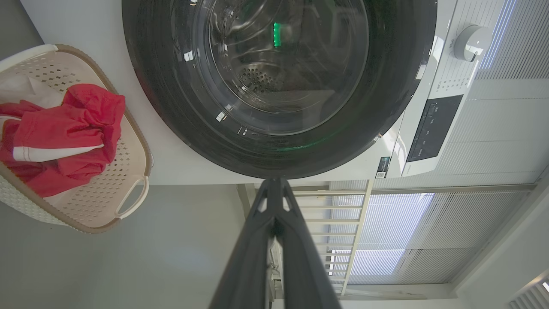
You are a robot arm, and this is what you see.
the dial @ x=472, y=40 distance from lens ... 0.322 m.
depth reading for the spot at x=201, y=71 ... 0.379 m.
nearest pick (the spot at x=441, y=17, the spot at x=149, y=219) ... The spot at x=441, y=17.
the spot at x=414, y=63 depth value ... 0.302 m.
